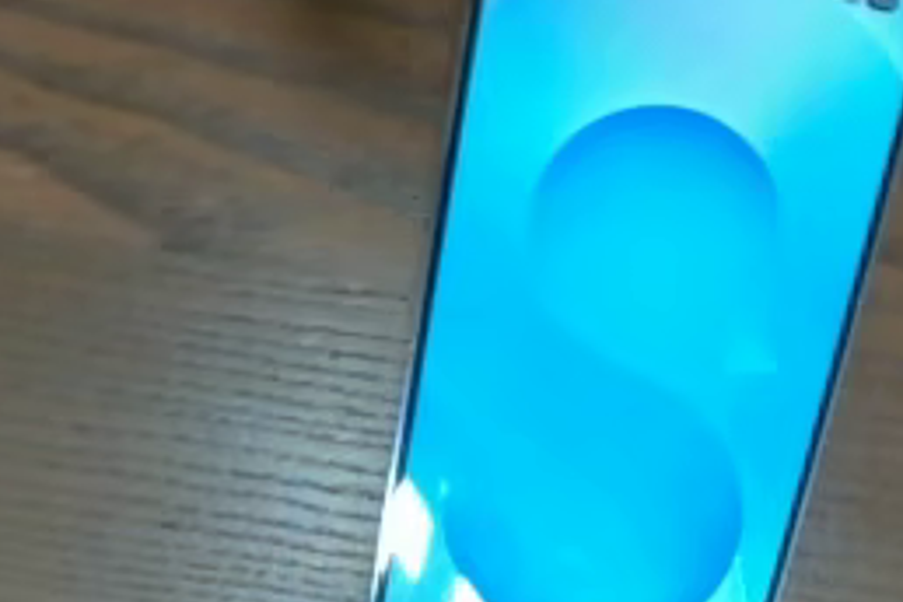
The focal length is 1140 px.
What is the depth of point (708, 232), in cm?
18.0
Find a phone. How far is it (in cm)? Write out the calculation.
Position in the image: (694, 57)
Opposite edges: (422, 307), (834, 386)
Size in the image = sqrt((834 - 422)^2 + (386 - 307)^2) = 420 px
True size ≈ 6.9 cm
Depth = focal length * true size / size in the image = 1140 * 6.9 / 420 = 18.7 cm
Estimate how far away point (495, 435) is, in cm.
19.1
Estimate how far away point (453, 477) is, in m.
0.194
